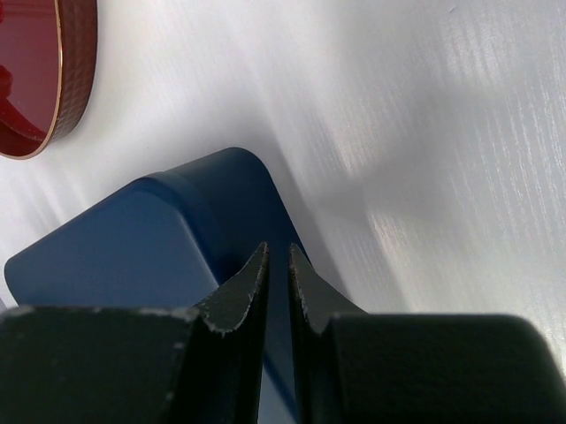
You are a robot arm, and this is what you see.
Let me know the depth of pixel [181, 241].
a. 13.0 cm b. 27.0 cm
a. 13.0 cm

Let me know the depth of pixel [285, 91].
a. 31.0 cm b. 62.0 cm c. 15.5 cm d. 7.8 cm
c. 15.5 cm

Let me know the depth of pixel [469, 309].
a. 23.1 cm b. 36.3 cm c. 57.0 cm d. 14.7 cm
d. 14.7 cm

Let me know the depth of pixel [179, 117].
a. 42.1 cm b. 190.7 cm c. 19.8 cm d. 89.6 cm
c. 19.8 cm

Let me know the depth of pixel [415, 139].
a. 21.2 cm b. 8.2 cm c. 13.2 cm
c. 13.2 cm

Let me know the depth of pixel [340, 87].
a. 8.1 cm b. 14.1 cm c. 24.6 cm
b. 14.1 cm

